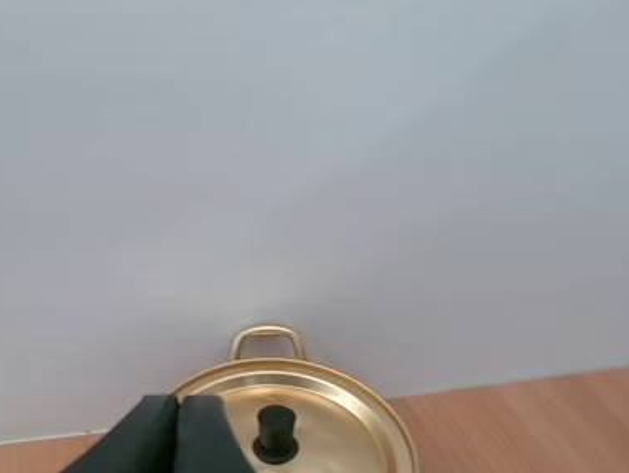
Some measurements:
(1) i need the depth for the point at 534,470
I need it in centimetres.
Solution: 48.2
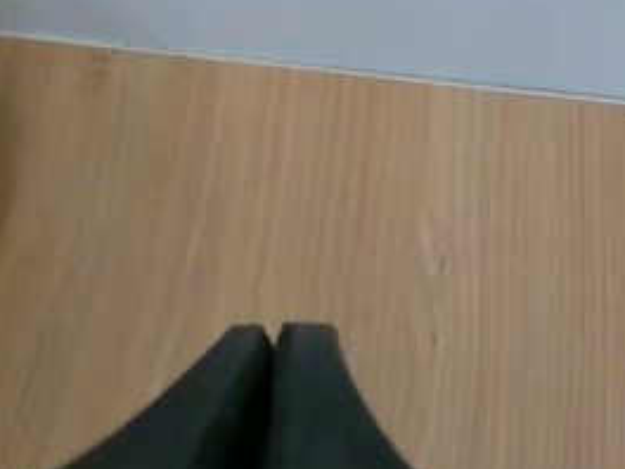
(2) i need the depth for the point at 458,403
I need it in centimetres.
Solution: 30.1
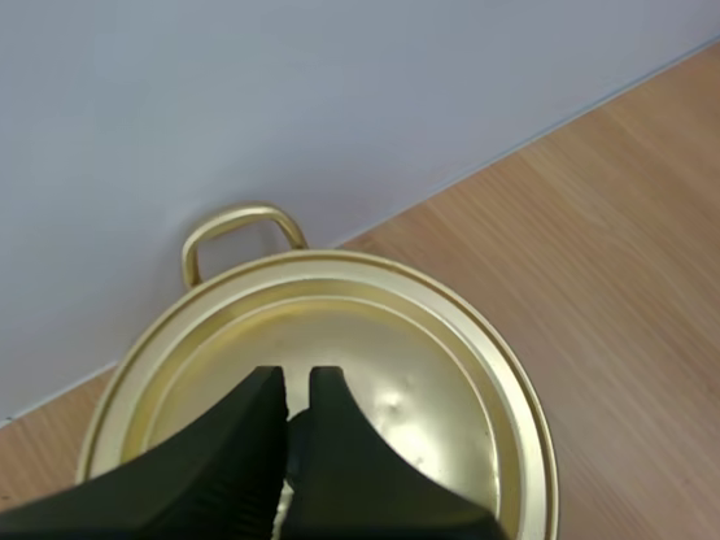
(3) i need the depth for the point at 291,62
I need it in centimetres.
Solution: 17.5
